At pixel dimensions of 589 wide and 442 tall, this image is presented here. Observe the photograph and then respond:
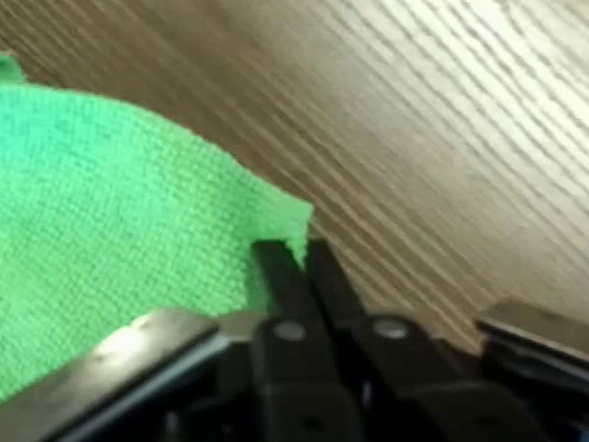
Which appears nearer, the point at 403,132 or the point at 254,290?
the point at 254,290

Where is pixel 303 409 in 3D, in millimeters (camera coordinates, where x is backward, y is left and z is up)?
(-104, -1, -23)

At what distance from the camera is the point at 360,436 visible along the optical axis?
100 millimetres

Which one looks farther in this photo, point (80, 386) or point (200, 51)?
point (200, 51)

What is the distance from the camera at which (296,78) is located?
254 mm

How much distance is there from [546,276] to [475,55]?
7.3 centimetres

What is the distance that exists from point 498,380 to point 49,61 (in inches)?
6.59

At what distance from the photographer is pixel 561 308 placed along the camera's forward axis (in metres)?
0.275

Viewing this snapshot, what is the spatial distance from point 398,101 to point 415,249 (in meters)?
0.047

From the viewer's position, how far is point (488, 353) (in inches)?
5.21

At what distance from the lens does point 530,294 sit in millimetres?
273

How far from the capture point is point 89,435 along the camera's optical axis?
3.85 inches

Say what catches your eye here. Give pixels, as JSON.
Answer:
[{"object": "cloth", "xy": [8, 208]}]

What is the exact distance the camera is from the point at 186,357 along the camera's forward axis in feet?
0.381

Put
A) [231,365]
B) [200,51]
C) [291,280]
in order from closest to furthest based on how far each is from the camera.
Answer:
[231,365]
[291,280]
[200,51]

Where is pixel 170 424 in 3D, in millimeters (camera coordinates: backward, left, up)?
(-111, 17, -28)

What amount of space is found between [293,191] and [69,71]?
0.078 meters

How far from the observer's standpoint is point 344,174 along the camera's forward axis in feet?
0.857
